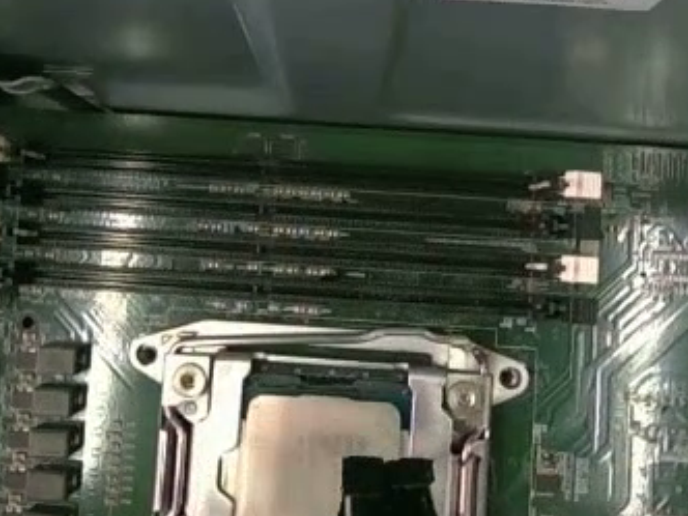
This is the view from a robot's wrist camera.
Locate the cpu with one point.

column 311, row 469

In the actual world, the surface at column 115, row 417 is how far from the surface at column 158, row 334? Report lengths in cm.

2.4 cm.

